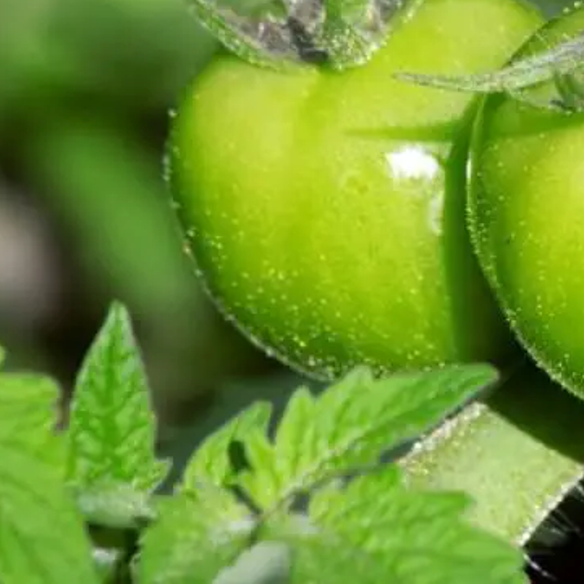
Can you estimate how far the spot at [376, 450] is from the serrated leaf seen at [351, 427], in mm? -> About 4 mm, straight-line.
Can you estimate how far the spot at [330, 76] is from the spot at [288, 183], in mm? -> About 12 mm, straight-line.
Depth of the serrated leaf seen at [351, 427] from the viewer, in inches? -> I'd estimate 13.1 in.
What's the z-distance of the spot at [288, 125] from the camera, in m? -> The spot at [288, 125] sits about 0.355 m away.
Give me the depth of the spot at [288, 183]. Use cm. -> I'd estimate 35.4 cm.
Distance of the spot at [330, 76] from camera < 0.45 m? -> yes
